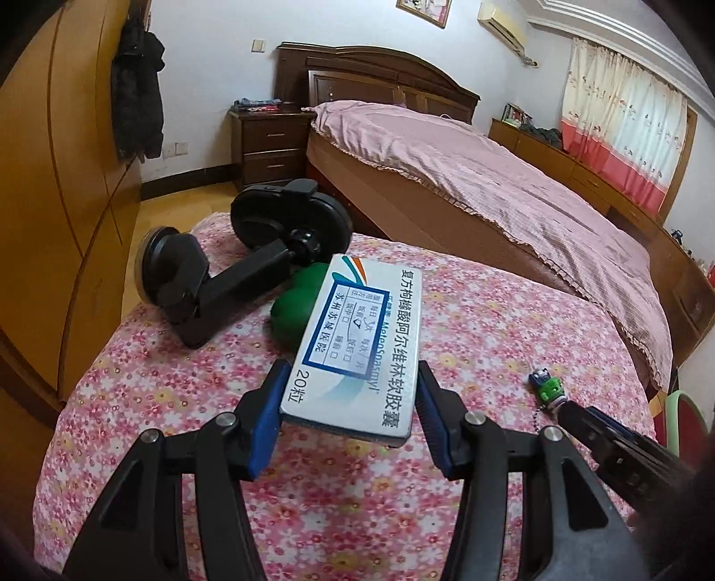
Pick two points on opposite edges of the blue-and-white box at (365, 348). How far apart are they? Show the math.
True size ≈ 4.8 cm
Opposite edges: (303, 335), (417, 359)
Size in the image = √((417 - 303)² + (359 - 335)²) = 116 px
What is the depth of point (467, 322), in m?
0.224
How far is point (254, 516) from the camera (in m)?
0.097
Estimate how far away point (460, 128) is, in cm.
180.4
